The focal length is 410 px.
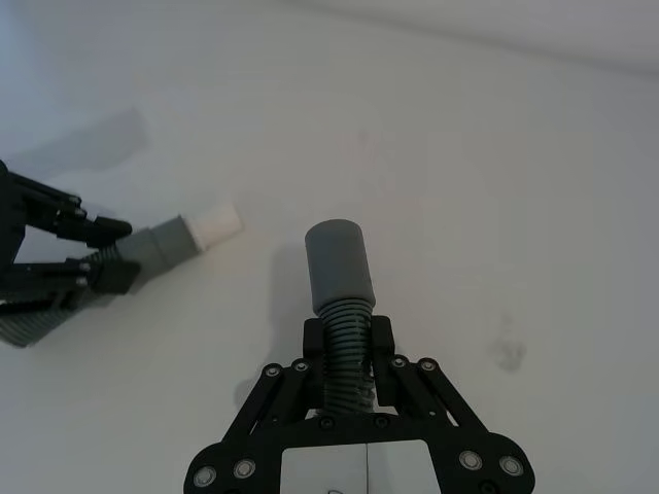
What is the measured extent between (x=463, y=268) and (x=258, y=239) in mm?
123

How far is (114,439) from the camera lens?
19.1 centimetres

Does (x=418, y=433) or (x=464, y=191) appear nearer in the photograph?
(x=418, y=433)

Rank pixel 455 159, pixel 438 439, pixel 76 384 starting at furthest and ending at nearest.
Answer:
pixel 455 159
pixel 76 384
pixel 438 439

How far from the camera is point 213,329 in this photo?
0.217 metres

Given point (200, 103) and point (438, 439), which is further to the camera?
point (200, 103)

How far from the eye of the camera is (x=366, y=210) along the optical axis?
0.258m

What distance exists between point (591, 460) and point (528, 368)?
0.150 feet

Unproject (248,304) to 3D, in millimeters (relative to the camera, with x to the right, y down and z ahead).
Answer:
(-46, 32, 224)

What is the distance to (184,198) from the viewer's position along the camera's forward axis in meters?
0.262

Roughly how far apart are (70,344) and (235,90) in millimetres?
209

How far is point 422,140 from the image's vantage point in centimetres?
29.2

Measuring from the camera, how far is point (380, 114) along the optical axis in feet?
1.001

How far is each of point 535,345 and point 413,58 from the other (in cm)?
25.0

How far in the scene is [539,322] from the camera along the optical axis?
219 mm

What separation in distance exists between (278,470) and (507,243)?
0.646ft

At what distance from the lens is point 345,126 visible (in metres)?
0.298

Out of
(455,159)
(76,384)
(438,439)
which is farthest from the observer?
(455,159)

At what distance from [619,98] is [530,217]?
0.156 meters

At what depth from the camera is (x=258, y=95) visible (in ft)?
1.017

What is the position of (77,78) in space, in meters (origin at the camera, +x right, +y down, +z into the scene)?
(-0.206, -0.137, 0.325)

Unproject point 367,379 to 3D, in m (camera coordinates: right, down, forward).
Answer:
(0.013, 0.050, 0.153)

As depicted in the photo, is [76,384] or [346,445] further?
[76,384]
